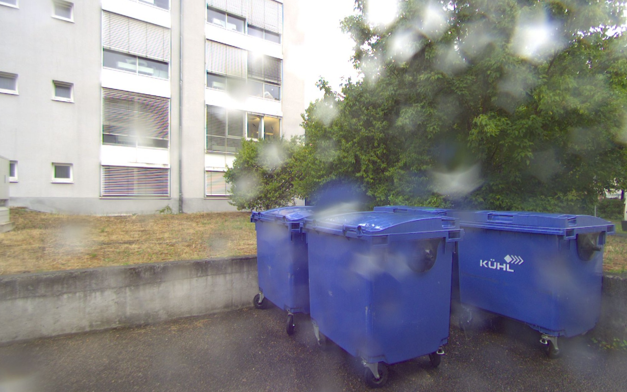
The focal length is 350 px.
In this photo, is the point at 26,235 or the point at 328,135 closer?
the point at 26,235

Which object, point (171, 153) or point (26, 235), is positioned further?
point (171, 153)

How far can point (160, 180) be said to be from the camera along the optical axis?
15649 mm

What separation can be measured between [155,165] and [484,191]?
1336cm

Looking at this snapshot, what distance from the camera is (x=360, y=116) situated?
28.0ft

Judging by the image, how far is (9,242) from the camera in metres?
5.96

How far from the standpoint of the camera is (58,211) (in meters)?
11.3

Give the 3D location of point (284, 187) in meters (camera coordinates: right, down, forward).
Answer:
(-1.27, -0.37, 15.19)

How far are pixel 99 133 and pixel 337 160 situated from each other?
436 inches

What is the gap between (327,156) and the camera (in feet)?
28.9

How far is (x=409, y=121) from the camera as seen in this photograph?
740 centimetres

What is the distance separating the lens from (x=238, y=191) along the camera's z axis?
13.4m

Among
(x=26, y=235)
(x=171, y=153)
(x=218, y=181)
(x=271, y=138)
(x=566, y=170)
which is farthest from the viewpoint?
(x=218, y=181)

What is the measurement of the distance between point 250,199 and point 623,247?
10743 mm

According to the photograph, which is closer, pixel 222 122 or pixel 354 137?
pixel 354 137

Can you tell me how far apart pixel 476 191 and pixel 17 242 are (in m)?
9.12

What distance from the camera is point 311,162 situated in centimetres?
1010

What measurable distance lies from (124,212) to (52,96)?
555cm

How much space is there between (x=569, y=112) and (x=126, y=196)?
15.3 meters

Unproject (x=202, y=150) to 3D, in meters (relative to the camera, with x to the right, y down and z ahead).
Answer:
(-5.38, -2.11, 16.98)

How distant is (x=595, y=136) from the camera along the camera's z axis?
7634 mm

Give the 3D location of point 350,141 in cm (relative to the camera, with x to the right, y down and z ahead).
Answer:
(97, -138, 922)

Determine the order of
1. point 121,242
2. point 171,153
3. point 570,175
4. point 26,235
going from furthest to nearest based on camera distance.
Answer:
1. point 171,153
2. point 570,175
3. point 26,235
4. point 121,242
